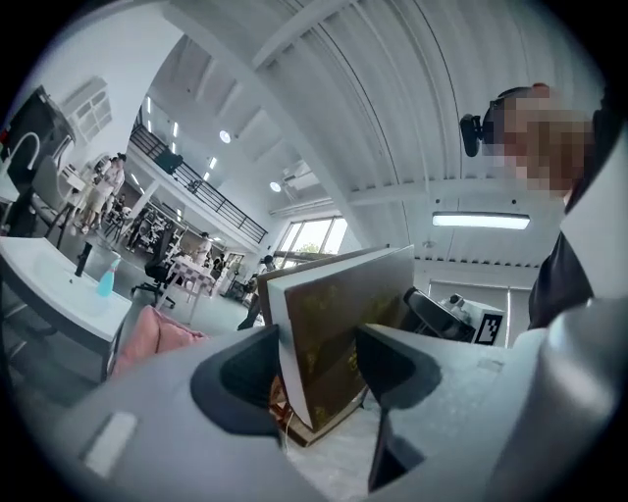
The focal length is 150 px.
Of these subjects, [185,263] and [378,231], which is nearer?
[185,263]

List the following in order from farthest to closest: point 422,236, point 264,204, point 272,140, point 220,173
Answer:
point 264,204 > point 220,173 > point 272,140 > point 422,236

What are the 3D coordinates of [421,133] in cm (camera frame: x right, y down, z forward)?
(96.7, -109.4, 94.5)

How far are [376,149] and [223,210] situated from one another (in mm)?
5840

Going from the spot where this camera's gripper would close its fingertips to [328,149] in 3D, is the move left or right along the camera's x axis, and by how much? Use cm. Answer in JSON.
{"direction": "right", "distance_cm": 14.2}

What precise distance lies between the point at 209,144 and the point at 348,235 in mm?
6020

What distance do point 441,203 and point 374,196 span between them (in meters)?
0.850

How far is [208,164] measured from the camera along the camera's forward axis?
14.097 feet

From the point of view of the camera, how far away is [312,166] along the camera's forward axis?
1520 millimetres

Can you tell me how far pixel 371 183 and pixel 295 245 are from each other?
14.283 ft

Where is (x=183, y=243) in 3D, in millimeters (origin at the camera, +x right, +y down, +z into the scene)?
(-5007, -387, 4554)

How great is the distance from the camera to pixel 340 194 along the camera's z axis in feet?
5.800

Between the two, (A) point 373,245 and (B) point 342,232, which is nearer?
(A) point 373,245

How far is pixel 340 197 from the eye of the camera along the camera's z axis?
180.3 cm

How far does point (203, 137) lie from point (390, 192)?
21.014 ft

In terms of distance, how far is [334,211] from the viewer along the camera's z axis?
16.572 feet

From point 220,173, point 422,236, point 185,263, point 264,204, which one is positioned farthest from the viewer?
point 264,204

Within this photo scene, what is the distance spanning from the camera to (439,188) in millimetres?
1221

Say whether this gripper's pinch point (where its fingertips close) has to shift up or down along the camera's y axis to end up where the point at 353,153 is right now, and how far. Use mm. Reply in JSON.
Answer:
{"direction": "up", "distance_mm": 1172}

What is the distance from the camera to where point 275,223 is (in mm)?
6914

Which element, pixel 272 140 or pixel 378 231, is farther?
pixel 272 140

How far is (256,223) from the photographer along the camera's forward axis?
20.722 ft

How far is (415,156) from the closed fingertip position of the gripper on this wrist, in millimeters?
1787

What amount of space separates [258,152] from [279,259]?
13.783ft

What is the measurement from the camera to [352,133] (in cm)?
123.4

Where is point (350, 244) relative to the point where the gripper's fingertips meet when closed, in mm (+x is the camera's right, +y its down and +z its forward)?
(964, -301, 3841)

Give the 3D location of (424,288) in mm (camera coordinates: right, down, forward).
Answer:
(2110, 678, 2438)
